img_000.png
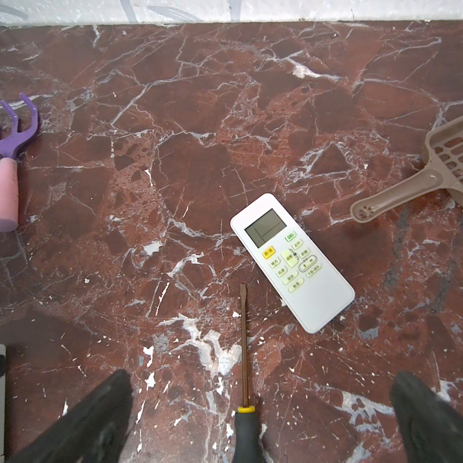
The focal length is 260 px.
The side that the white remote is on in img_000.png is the right.
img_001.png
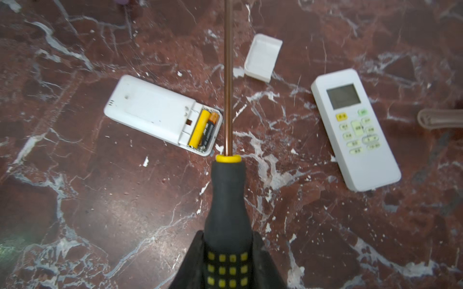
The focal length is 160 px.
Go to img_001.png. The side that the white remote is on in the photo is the left.
